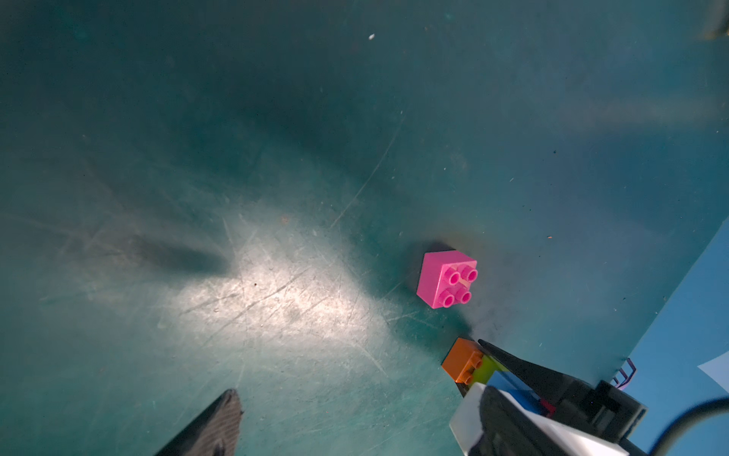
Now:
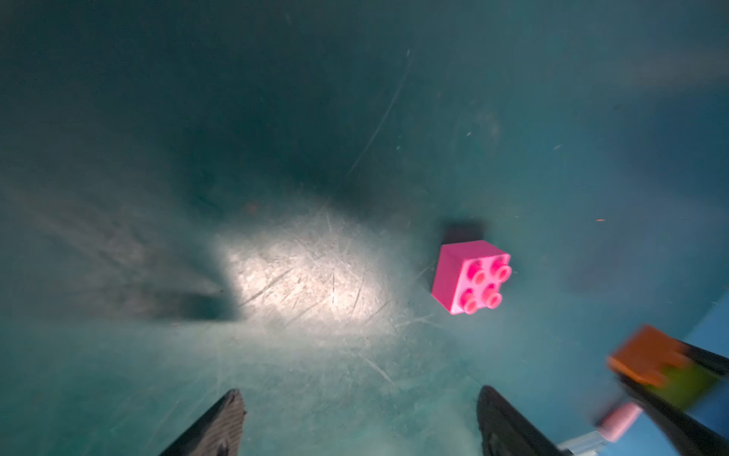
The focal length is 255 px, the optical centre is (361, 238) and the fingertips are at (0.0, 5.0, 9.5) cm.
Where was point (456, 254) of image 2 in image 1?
[436, 260]
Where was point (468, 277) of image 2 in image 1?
[445, 279]
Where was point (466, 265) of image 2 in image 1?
[444, 269]
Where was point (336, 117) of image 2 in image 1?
[349, 156]
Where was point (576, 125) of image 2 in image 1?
[527, 163]
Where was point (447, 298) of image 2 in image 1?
[429, 296]
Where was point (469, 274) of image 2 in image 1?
[446, 276]
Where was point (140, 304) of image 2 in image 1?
[193, 292]
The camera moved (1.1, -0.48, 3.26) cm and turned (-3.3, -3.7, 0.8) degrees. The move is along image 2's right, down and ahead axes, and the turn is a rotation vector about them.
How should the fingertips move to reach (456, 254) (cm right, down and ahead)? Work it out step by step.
Match in image 1: (436, 260)
Lens distortion: small
Corrected for the turn = (436, 260) rotated by (3.3, 3.7, -0.8) degrees = (454, 244)
Shift in y = 244 − 254 = -10 px
Pixels from centre = 244 − 238 = 6 px
Depth = (focal length × move down − pixels from centre × move ahead) ÷ shift = (255 × (-0.48) − 6 × 3.26) ÷ (-10) = (-122.4 − 19.56) ÷ (-10) = -141.96 ÷ (-10) = 14.2 cm
Right of the camera = (x − centre x) × depth ÷ focal length = (456 − 361) × 14.2 ÷ 255 = 5.3 cm
Down from the camera = (y − centre y) × depth ÷ focal length = (254 − 238) × 14.2 ÷ 255 = 0.9 cm
From the fingertips = (right, down, depth) − fingertips = (5.3, 0.9, 14.2) − (0.0, 5.0, 9.5) = (5.3, -4.1, 4.7) cm
Between the fingers? no
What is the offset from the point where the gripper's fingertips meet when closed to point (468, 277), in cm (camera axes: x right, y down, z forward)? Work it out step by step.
Match in image 1: (445, 279)
Lens distortion: small, but non-square pixels can throw off triangulation
Depth by eye ≈ 13.2 cm
Right of the camera = (x − centre x) × depth ÷ focal length = (468 − 361) × 13.2 ÷ 255 = 5.5 cm
Down from the camera = (y − centre y) × depth ÷ focal length = (277 − 238) × 13.2 ÷ 255 = 2.0 cm
From the fingertips = (right, down, depth) − fingertips = (5.5, 2.0, 13.2) − (0.0, 5.0, 9.5) = (5.5, -3.0, 3.7) cm
Between the fingers? no
